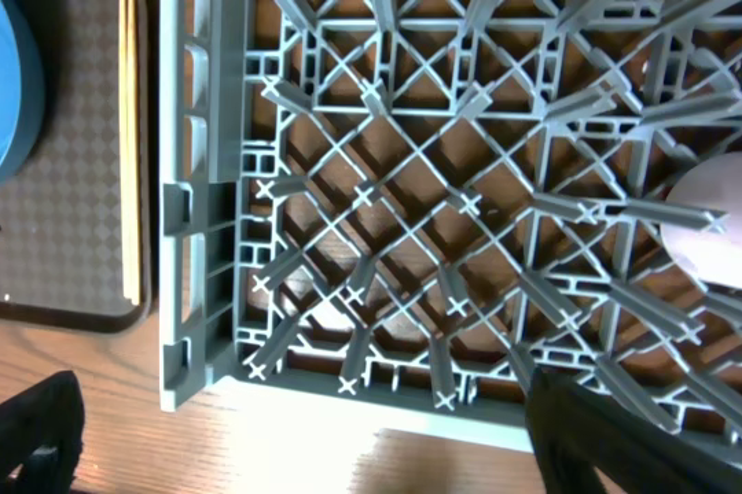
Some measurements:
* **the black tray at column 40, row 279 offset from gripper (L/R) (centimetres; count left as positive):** 24.2
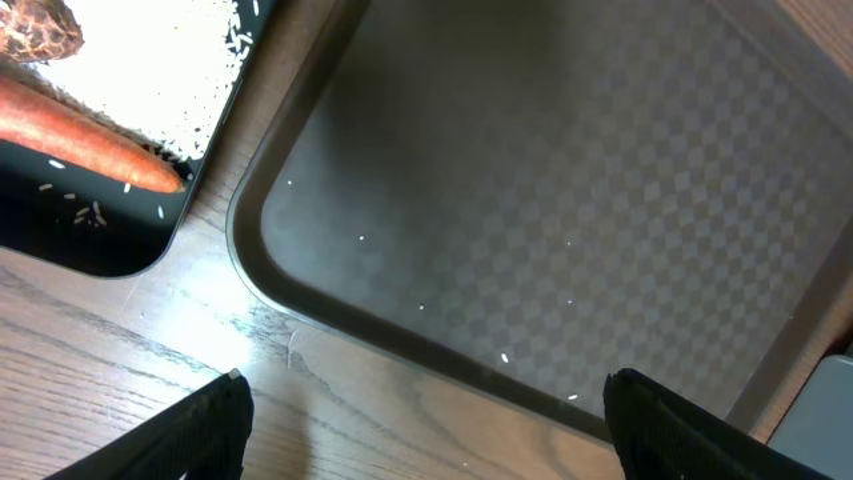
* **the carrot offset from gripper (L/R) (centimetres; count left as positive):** 16.3
